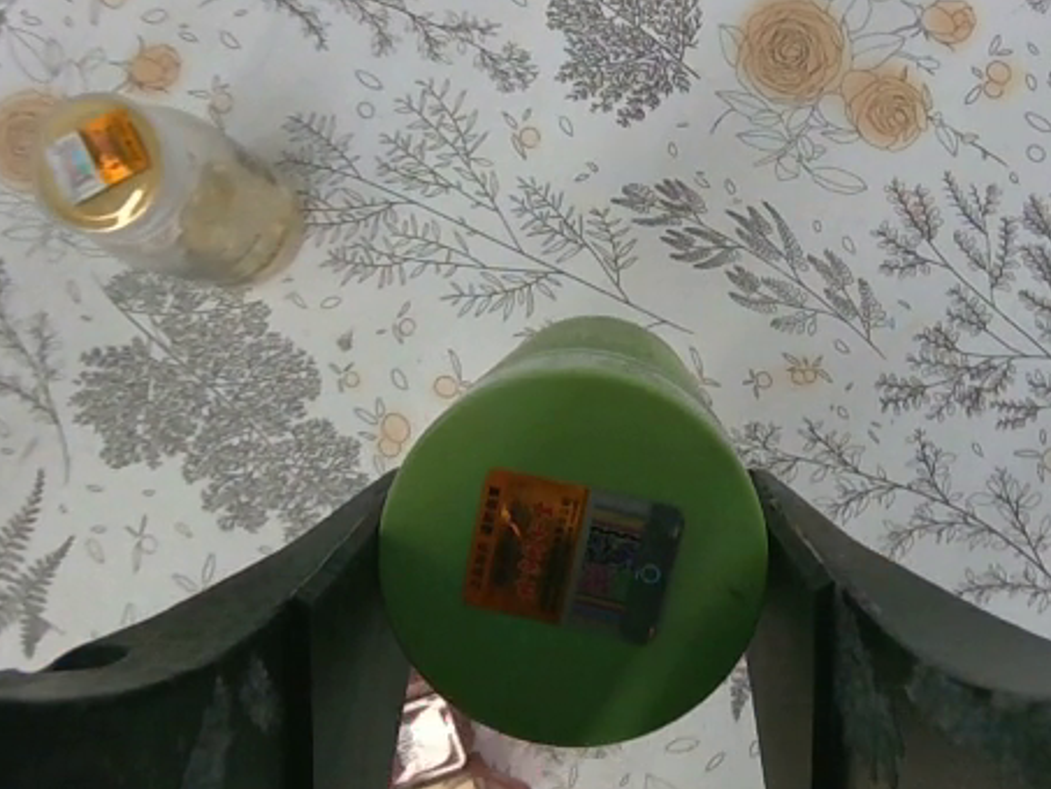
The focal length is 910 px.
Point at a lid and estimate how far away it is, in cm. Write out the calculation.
Location: (100, 142)
Edges: (99, 96), (99, 230)
Size in the image = 230 - 96 = 134 px
Actual size ≈ 3.7 cm
Depth = focal length · actual size / size in the image = 910 · 3.7 / 134 = 25.1 cm
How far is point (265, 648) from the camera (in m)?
0.08
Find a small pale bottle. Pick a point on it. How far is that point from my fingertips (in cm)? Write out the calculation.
Where the fingertips would meet: at (571, 497), depth ≈ 14.9 cm
Small pale bottle: at (147, 182), depth ≈ 24.6 cm
Forward = object depth - fingertip depth = 24.6 - 14.9 = 9.7 cm
Right of the fingertips ≈ -11.7 cm
Down from the fingertips ≈ -7.3 cm
Distance = √(forward² + right² + down²) = √(9.7² + (-11.7)² + (-7.3)²) = 16.9 cm
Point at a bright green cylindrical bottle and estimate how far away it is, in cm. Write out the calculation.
Location: (576, 553)
Edges: (436, 685), (716, 421)
Size in the image = √((716 - 436)² + (685 - 421)²) = 385 px
Actual size ≈ 5.0 cm
Depth = focal length · actual size / size in the image = 910 · 5.0 / 385 = 11.8 cm
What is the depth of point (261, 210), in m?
0.30
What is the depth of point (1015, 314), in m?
0.33
